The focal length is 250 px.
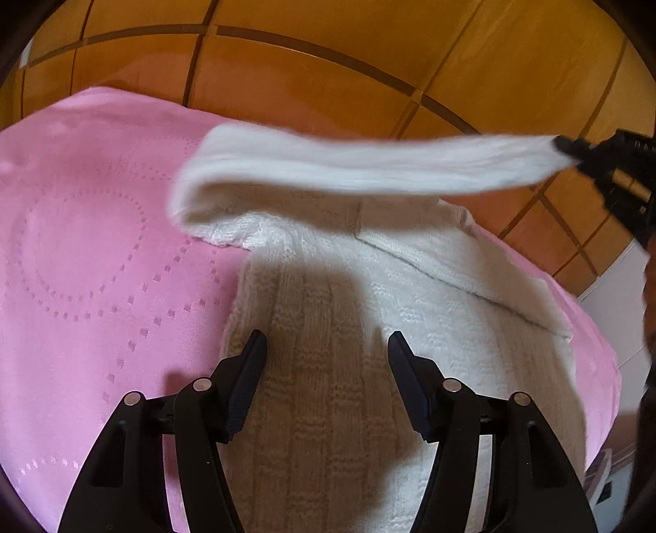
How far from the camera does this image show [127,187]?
0.510 ft

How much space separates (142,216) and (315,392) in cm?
16.6

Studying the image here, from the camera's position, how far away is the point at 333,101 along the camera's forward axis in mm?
357

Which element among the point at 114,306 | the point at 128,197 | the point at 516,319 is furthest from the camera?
the point at 516,319

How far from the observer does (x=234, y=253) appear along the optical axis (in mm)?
161

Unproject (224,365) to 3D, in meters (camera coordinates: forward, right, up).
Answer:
(0.084, -0.037, -0.033)

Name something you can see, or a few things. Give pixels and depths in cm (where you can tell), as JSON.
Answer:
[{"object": "pink bedspread", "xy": [89, 254]}, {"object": "wooden panelled headboard", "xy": [328, 74], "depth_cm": 31.9}, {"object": "cream knitted sweater", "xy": [328, 369], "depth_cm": 13.6}]

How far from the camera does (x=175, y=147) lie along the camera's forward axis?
0.727 ft

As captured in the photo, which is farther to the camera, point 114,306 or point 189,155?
point 189,155

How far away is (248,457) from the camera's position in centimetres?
9.1

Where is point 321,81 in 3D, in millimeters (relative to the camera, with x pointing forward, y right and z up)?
(329, -9, 317)

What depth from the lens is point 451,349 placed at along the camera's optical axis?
176mm

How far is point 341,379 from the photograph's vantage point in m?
0.135

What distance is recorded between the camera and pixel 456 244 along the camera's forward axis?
0.271 metres

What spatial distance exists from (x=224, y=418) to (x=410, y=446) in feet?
0.369

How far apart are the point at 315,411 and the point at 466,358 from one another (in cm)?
13.1

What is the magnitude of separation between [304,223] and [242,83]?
0.332 m

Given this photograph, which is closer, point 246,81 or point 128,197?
point 128,197
